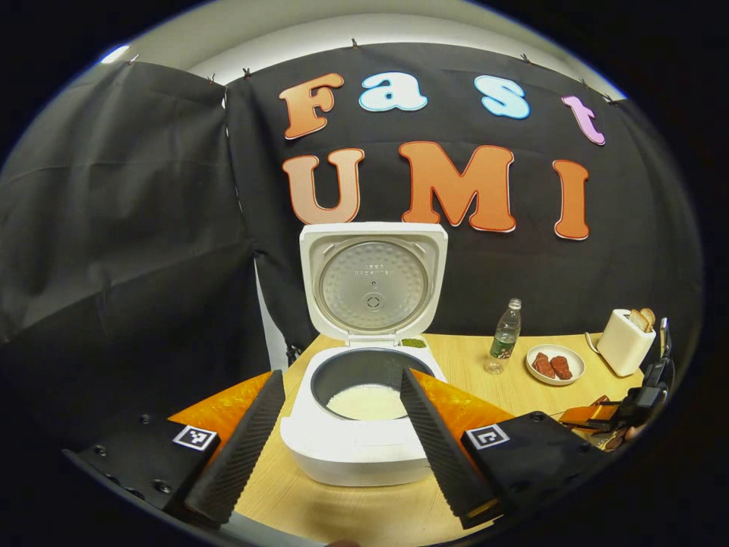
Input: So how far is the orange mat located at x=227, y=403 from pixel x=515, y=383?
[A] 221 centimeters [B] 97 centimeters [C] 65 centimeters [D] 147 centimeters
Output: C
Input: If you stretched a string from pixel x=388, y=390 straight to pixel x=523, y=197, how long would it be?
[A] 69 centimeters [B] 44 centimeters
Output: A
Input: If I'm looking through this camera, how far away is the orange mat located at x=227, y=403?
[A] 9 centimeters [B] 6 centimeters
Output: A
